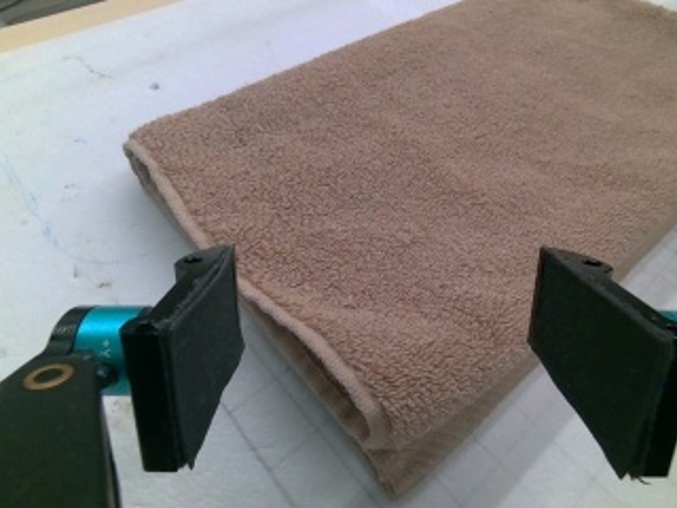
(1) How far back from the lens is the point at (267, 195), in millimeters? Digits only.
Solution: 190
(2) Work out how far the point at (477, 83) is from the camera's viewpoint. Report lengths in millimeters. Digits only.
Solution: 250
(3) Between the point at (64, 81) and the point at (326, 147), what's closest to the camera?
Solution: point at (326, 147)
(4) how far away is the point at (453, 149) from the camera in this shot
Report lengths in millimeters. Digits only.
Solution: 214
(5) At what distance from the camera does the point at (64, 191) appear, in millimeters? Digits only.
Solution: 218
